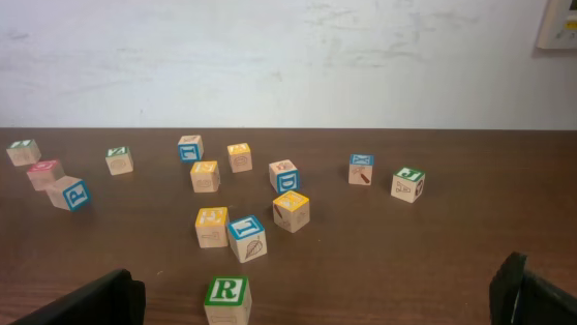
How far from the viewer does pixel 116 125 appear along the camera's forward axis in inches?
26.38

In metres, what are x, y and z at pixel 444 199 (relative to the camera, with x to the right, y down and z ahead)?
(0.197, 0.047, 0.416)

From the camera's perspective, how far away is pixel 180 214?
41.3 centimetres

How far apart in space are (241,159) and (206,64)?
0.21m

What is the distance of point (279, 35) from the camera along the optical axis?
56.0 centimetres

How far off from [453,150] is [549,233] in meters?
0.21

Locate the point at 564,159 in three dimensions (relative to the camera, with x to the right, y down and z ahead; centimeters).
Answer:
(42.1, -0.4, 49.2)

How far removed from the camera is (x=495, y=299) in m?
0.09

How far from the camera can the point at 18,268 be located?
34.6 cm

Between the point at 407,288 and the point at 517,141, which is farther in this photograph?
the point at 517,141

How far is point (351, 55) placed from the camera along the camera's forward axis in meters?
0.56

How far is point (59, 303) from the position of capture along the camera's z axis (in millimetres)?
71

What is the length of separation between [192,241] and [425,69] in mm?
460

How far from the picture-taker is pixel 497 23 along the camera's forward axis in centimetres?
51.8

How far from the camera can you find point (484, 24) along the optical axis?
521 mm

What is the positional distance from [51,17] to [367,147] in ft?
1.89

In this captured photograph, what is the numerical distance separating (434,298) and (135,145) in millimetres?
524

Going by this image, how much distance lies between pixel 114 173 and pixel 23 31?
327 mm

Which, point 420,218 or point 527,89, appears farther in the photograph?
point 527,89

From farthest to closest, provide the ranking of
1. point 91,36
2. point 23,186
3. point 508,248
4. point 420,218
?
1. point 91,36
2. point 23,186
3. point 420,218
4. point 508,248

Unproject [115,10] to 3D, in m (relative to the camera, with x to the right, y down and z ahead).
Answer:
(-0.287, -0.251, 0.567)

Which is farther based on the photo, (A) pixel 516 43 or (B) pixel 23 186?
(A) pixel 516 43

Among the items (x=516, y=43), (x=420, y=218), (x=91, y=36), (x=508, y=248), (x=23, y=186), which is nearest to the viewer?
(x=508, y=248)
